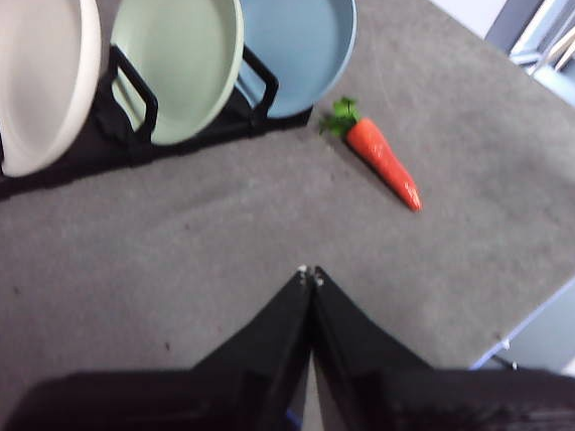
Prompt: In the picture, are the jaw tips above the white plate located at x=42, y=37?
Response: No.

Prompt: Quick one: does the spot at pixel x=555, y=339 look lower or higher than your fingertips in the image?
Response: Lower.

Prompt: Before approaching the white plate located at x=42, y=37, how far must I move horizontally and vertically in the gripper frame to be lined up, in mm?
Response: Left 237 mm / up 56 mm.

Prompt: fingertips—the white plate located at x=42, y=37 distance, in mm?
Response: 397 mm.

